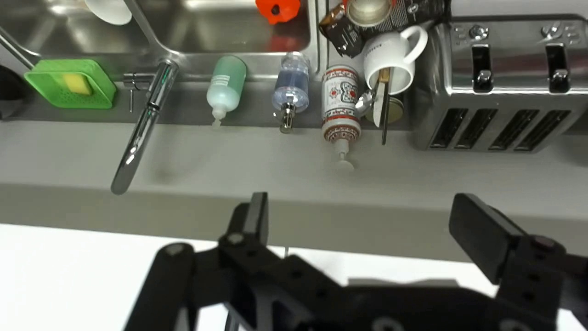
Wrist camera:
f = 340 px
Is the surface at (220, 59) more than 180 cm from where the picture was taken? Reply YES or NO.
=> NO
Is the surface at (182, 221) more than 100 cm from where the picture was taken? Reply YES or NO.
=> NO
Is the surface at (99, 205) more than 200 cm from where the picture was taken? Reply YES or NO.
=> NO
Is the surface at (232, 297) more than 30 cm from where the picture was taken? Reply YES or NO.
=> NO
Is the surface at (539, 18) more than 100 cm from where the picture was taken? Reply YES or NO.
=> NO
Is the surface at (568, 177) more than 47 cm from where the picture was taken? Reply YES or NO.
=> YES
